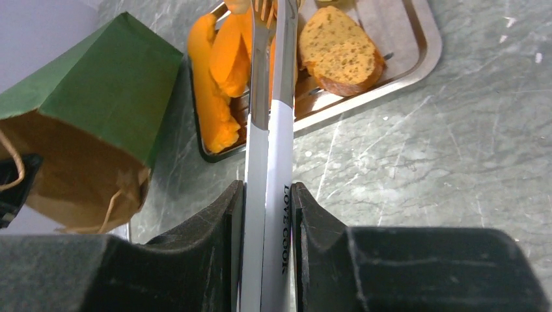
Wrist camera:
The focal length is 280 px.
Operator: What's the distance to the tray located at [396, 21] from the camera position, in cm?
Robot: 29.9
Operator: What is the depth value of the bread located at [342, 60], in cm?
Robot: 30.6
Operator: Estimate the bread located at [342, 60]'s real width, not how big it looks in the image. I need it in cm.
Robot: 7.2
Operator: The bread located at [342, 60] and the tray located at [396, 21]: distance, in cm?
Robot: 7.0
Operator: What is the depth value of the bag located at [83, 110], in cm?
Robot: 32.8
